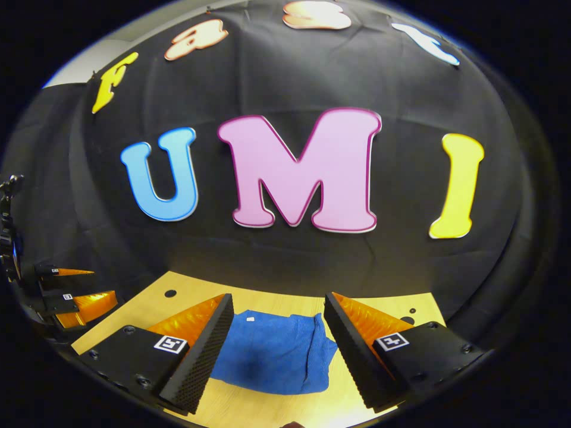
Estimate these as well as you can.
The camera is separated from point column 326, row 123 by 339 mm.
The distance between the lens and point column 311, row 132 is 356 mm.
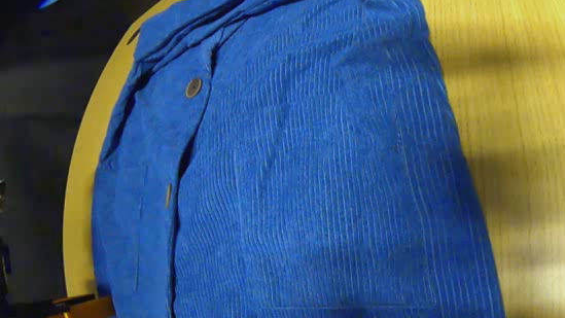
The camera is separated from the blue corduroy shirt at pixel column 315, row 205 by 181 mm.
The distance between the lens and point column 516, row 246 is 118 mm.
